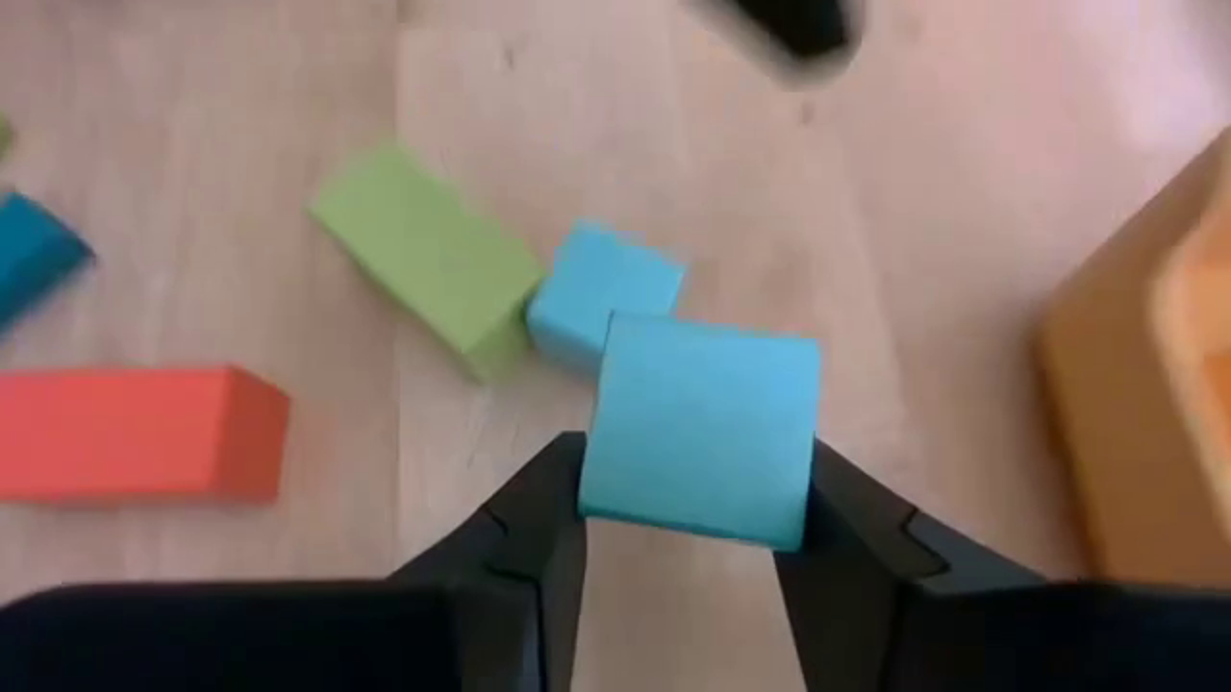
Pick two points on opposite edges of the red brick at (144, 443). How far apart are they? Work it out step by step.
True size ≈ 2.9 cm
Edges: (144, 370), (144, 498)
Apparent size = 498 - 370 = 128 px
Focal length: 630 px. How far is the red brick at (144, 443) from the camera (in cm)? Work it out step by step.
Depth = focal length · true size / apparent size = 630 · 2.9 / 128 = 14.3 cm
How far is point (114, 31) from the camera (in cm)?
21.2
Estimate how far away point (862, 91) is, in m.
0.207
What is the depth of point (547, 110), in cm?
20.3
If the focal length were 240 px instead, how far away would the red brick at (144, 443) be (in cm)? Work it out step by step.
Depth = focal length · true size / apparent size = 240 · 2.9 / 128 = 5.4 cm
